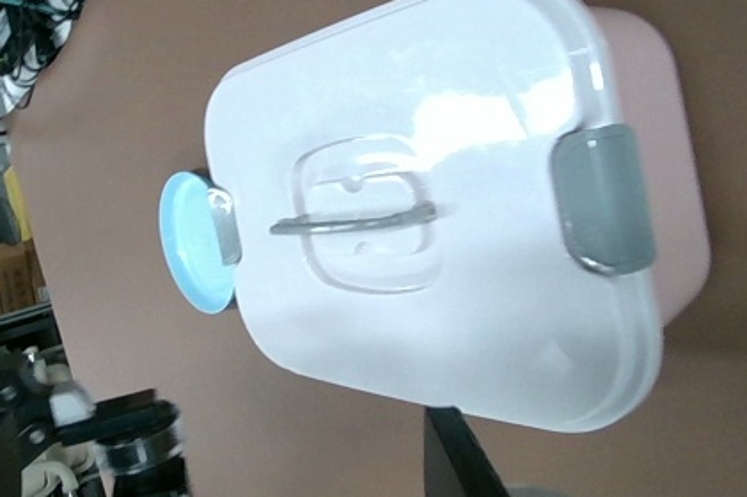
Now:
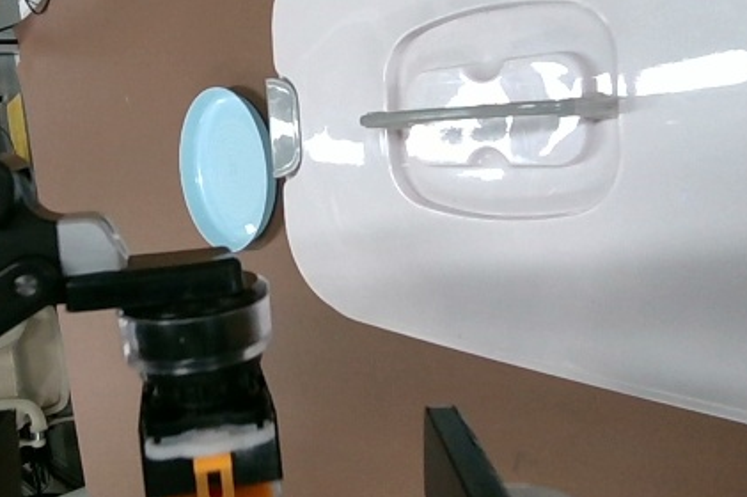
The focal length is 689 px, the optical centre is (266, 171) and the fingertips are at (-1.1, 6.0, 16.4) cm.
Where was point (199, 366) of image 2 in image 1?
[142, 467]
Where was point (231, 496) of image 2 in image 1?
out of view
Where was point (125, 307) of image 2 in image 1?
[96, 439]
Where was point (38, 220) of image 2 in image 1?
[38, 397]
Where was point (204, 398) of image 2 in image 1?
[147, 485]
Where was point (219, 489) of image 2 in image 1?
out of view
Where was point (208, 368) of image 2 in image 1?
[147, 467]
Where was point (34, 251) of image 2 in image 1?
[39, 415]
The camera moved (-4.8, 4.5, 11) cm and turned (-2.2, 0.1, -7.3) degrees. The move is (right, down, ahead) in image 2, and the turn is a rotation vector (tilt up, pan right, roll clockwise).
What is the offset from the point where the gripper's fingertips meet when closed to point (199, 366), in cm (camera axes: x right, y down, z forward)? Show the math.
Same point in image 1: (142, 467)
Lens distortion: small
Without the rotation = (142, 467) rotated by (2.2, -0.1, 7.3) degrees = (108, 418)
Shift in x = 108 − 199 = -91 px
Pixels from centre = 108 − 266 = -158 px
Depth = (focal length × move right − pixels from centre × move ahead) / shift = (689 × (-4.8) − (-158) × 11) / (-91) = (-3307.2 − (-1738)) / (-91) = -1569.2 / (-91) = 17.2 cm
Right of the camera = (x − centre x) × depth / focal length = (199 − 266) × 17.2 / 689 = -1.7 cm
Down from the camera = (y − centre y) × depth / focal length = (366 − 171) × 17.2 / 689 = 4.9 cm
Offset = (right, down, depth) − fingertips = (-1.7, 4.9, 17.2) − (-1.1, 6.0, 16.4) = (-0.6, -1.1, 0.8) cm
If I closed now, would that point be between the fingertips? maybe
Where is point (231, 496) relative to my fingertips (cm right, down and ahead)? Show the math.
Same point in image 1: out of view, so can't triangulate
Depth by eye ≈ 17.5 cm
Right of the camera = (x − centre x) × depth / focal length = (231 − 266) × 17.5 / 689 = -0.9 cm
Down from the camera = (y − centre y) × depth / focal length = (496 − 171) × 17.5 / 689 = 8.3 cm
Offset = (right, down, depth) − fingertips = (-0.9, 8.3, 17.5) − (-1.1, 6.0, 16.4) = (0.2, 2.3, 1.1) cm
If I closed now, would that point be between the fingertips? no
